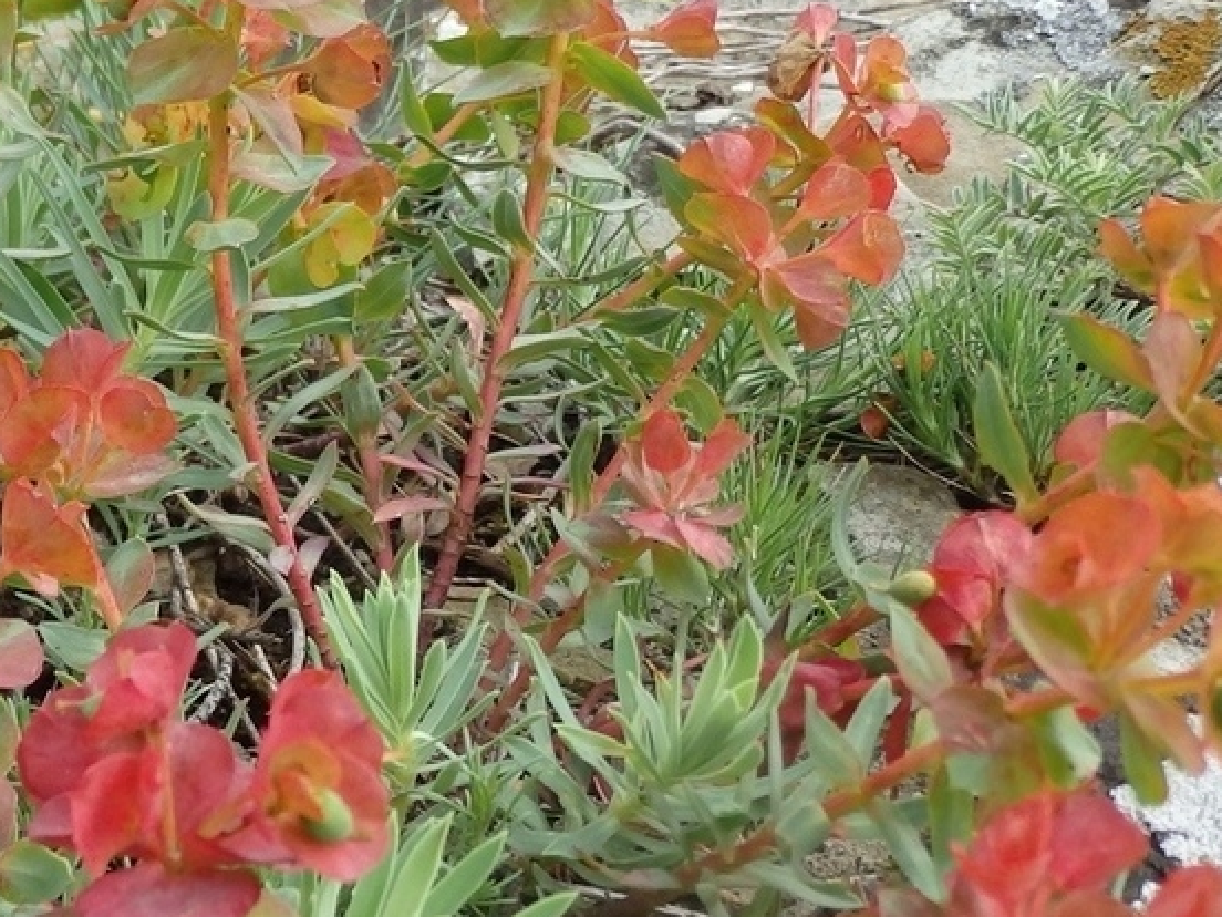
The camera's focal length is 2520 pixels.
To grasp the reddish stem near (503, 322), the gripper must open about 5 millimetres.
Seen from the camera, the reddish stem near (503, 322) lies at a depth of 536 millimetres.
